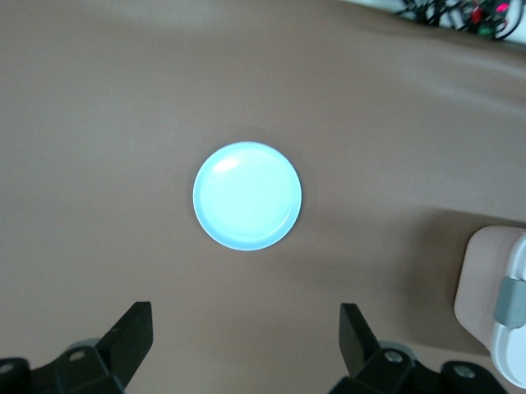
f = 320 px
[request] How far does the light blue plate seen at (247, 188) sit from the gripper fingertips, in inches? Answer in a sentence.
[reply] From the end effector fingertips to the light blue plate it is 15.9in.
